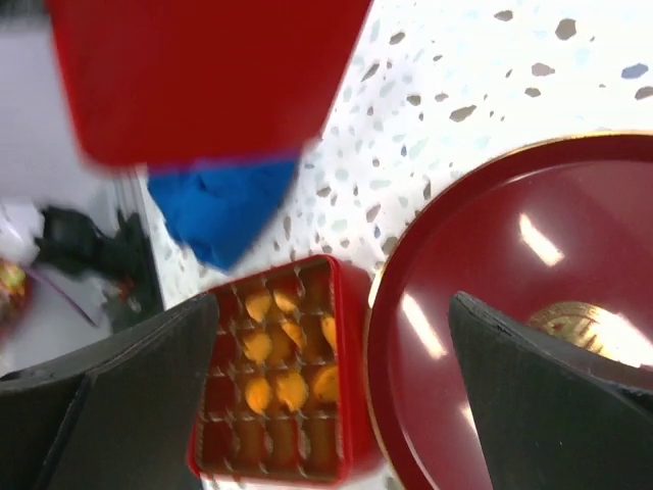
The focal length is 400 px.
Looking through the camera, the spot at pixel 397,315 is about 0.348 metres away.
The distance between the lens and the spot at pixel 434,364 is 0.319 metres.
Comparing how far the spot at pixel 533,289 and the spot at pixel 58,452 are from the camera, the farther is the spot at pixel 533,289.
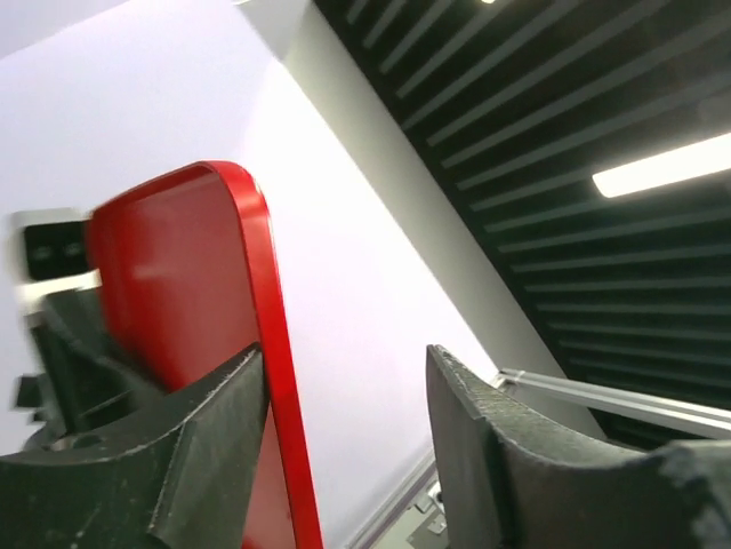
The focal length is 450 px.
Looking through the camera, the spot at pixel 433,42 is about 2.227 metres away.
The distance between the lens and the spot at pixel 607,129 is 1.839 metres.
Comparing how far the spot at pixel 275,348 and the spot at pixel 462,376 are from the camera, the farther is the spot at pixel 275,348.
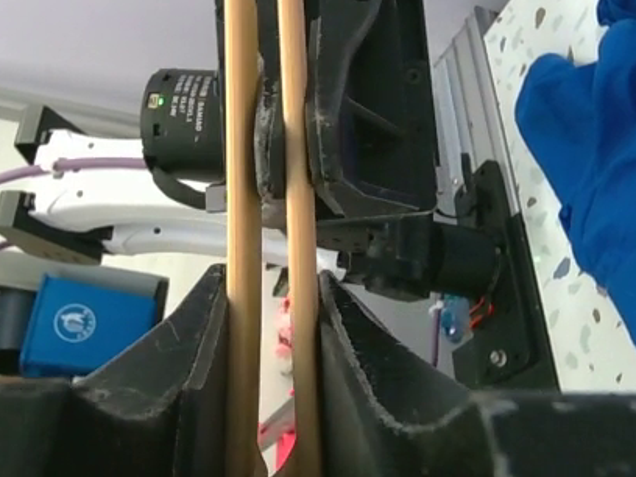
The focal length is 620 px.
Looking through the camera, the spot at pixel 549,133 is about 0.484 metres away.
The distance between the lens and the spot at pixel 150,296 is 2.605 metres.
Comparing how far the spot at pixel 141,50 and the spot at pixel 167,360 are from the camera, the farther is the spot at pixel 141,50.
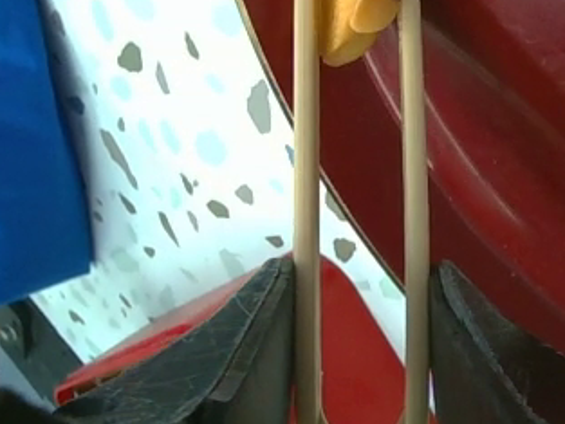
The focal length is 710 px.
Looking through the camera, the spot at pixel 439,91 is about 0.174 metres away.
The distance between the lens and the spot at pixel 217,143 is 0.267 metres.
Comparing how far the spot at pixel 91,275 and the spot at pixel 188,233 are from the camera, the farther is the spot at pixel 91,275.
